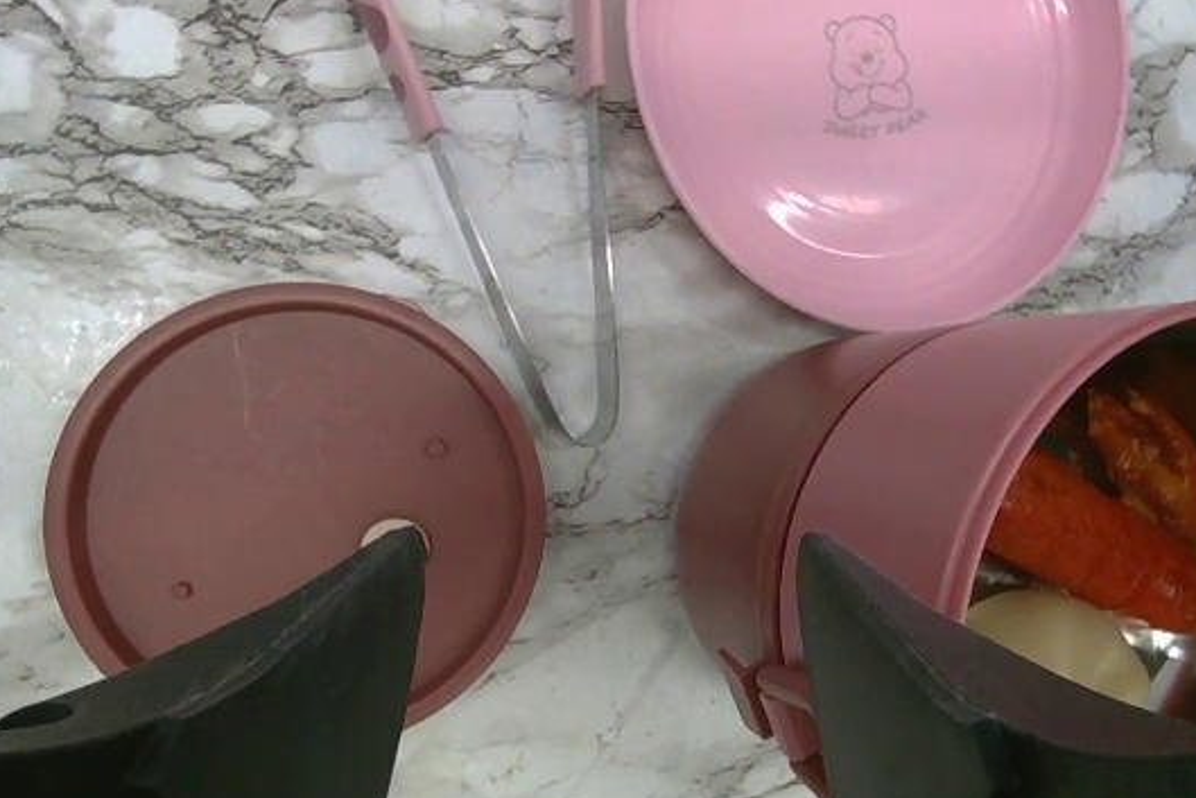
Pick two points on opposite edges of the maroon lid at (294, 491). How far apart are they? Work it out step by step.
Physical size ≈ 14.3 cm
Endpoints: (57, 452), (543, 532)
Size in the image = sqrt((543 - 57)^2 + (532 - 452)^2) = 493 px
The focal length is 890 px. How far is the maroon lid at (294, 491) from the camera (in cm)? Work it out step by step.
Distance from the camera = focal length * physical size / size in the image = 890 * 14.3 / 493 = 25.8 cm
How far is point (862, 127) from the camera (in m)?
0.330
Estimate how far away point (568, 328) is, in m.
0.306
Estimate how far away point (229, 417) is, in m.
0.272
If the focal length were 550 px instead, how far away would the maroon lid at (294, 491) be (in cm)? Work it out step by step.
Distance from the camera = focal length * physical size / size in the image = 550 * 14.3 / 493 = 16.0 cm
